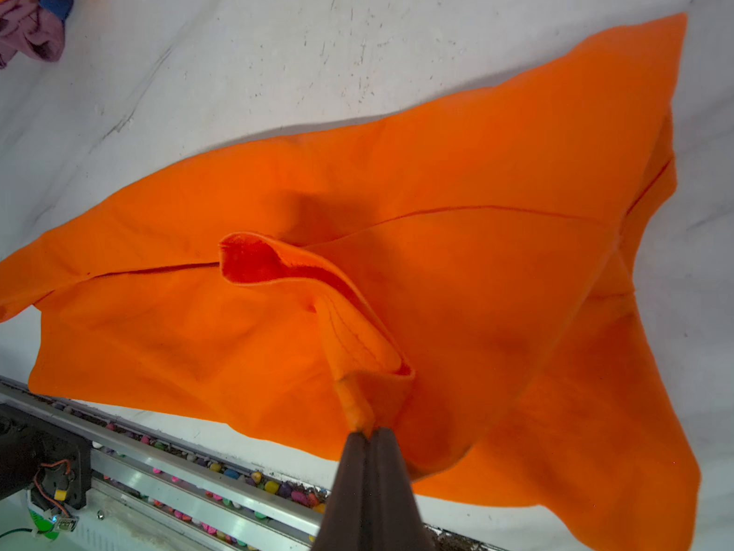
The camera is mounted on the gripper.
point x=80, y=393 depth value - 319 mm
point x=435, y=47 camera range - 182 mm
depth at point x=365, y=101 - 200 mm
